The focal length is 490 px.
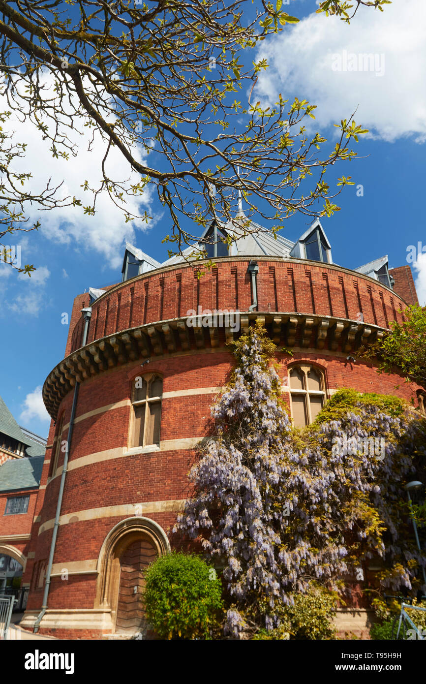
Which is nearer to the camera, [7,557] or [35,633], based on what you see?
[35,633]

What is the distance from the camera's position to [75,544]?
49.2 feet

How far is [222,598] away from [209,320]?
25.0 ft

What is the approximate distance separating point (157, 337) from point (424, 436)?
8.46 m

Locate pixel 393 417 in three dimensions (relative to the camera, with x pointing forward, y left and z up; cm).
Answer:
(1411, -522, -217)

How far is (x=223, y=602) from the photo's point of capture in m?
11.7

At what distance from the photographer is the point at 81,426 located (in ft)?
56.0

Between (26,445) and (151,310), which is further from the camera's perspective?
(26,445)

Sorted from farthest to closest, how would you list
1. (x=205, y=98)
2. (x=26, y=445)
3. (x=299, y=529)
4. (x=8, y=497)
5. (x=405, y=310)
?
(x=26, y=445)
(x=8, y=497)
(x=405, y=310)
(x=299, y=529)
(x=205, y=98)

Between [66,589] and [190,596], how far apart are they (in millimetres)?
5310

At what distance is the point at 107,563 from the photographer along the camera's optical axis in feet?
45.8

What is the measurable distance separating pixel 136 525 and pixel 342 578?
18.6ft

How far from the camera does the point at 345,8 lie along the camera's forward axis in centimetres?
591

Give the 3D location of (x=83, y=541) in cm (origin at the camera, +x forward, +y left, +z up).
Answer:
(1475, 391, -601)

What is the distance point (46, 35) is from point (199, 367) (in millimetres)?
10034

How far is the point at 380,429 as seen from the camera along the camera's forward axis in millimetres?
13953

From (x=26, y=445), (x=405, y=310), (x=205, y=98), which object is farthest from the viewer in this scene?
(x=26, y=445)

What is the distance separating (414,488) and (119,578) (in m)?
8.53

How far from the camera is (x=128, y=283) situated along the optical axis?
17.9 m

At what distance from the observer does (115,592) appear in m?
13.8

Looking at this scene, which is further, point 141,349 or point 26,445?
point 26,445

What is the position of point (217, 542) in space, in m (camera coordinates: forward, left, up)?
(12.22, -0.12, -5.01)

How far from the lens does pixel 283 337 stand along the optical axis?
15.3m
